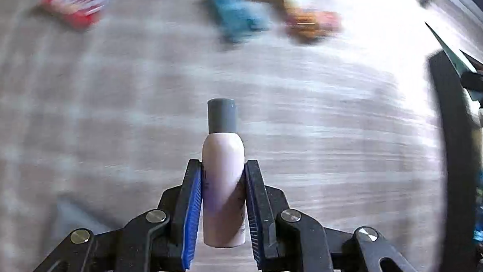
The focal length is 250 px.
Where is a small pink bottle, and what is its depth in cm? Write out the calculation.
Pixel: (224, 209)
Opposite edges: (203, 173), (242, 172)
Size in pixels = sqrt((242 - 203)**2 + (173 - 172)**2) = 39 px
Real size ~ 1.7 cm
Depth = focal length * real size / size in pixels = 250 * 1.7 / 39 = 10.9 cm
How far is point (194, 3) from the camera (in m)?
0.18
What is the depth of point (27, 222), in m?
0.11
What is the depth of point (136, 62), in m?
0.16
